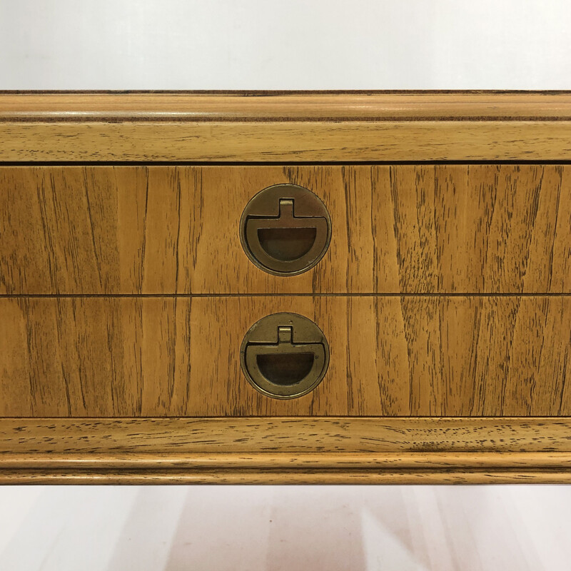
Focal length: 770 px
**Question:** I'm about to grab the metal hardware located at (285, 229). How wide is it?
**Answer:** 2.4 in

